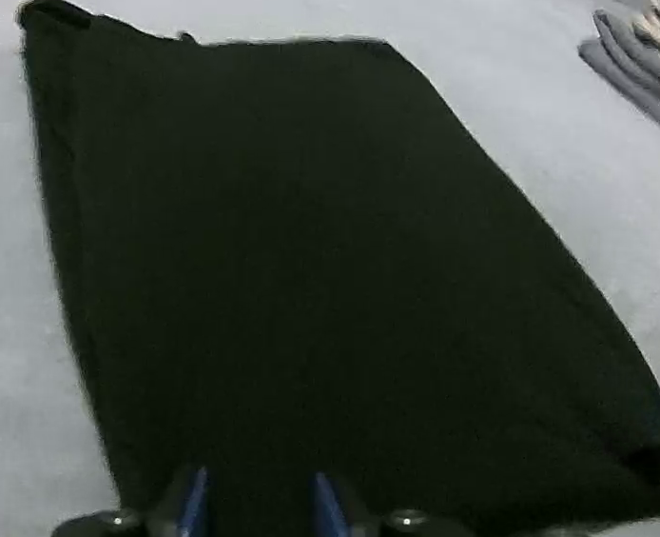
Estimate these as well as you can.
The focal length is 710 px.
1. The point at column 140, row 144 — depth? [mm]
265
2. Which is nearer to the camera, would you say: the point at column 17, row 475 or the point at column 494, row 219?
point at column 17, row 475
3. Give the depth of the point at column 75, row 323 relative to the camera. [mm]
194
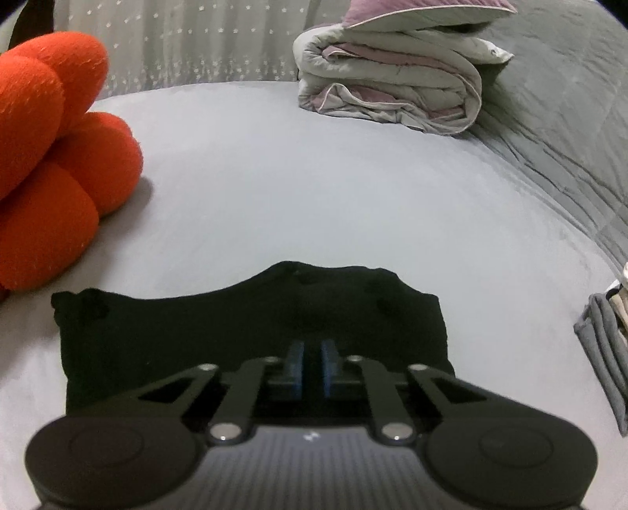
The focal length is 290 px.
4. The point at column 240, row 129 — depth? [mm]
510
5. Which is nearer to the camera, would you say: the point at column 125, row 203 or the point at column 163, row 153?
point at column 125, row 203
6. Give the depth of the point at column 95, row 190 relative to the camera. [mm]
235
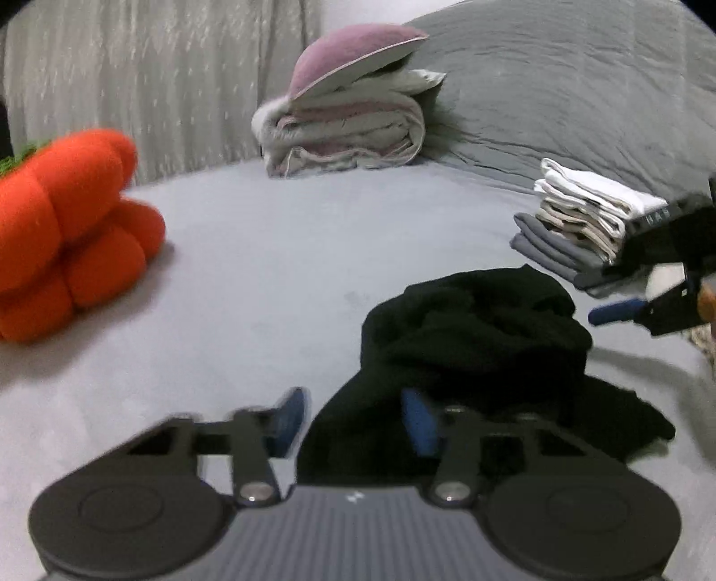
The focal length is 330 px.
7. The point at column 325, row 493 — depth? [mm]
63
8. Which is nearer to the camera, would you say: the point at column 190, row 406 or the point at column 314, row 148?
point at column 190, row 406
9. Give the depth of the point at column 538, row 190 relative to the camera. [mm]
419
